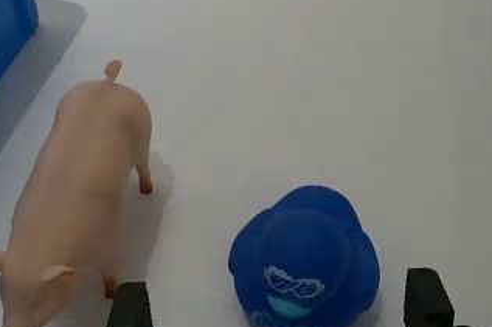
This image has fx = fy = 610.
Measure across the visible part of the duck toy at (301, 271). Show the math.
Real size ≈ 4.5 cm
Edge pixels: (241, 304), (368, 235)
Apparent size = √((368 − 241)² + (304 − 235)²) = 145 px
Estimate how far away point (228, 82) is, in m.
0.274
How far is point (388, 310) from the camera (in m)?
0.200
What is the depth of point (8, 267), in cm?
15.7
